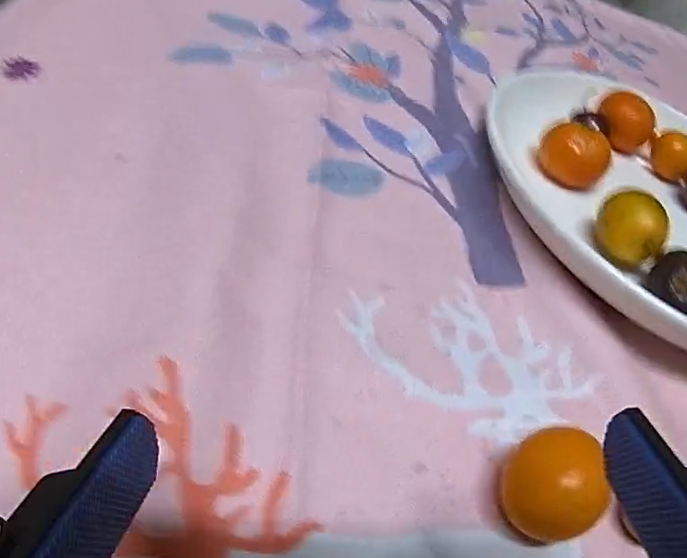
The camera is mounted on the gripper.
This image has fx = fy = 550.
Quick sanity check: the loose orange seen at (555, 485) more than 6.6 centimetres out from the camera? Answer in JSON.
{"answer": true}
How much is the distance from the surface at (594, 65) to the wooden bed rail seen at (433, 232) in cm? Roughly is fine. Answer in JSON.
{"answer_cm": null}
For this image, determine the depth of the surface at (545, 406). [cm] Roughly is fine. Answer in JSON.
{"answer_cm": 20}
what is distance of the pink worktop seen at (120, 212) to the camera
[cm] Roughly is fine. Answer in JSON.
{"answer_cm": 22}
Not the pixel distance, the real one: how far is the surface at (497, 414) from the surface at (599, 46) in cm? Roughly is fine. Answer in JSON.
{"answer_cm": 45}
